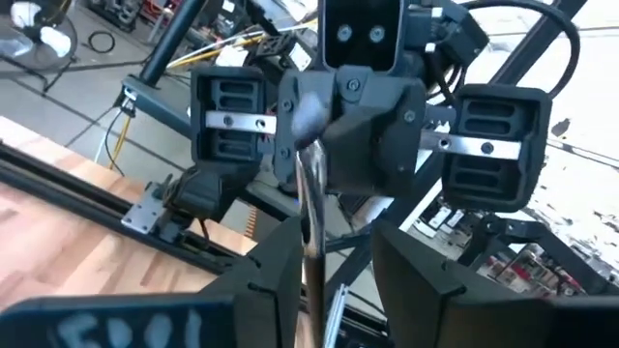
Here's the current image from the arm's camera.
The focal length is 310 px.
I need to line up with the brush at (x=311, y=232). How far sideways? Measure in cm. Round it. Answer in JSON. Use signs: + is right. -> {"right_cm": -1}
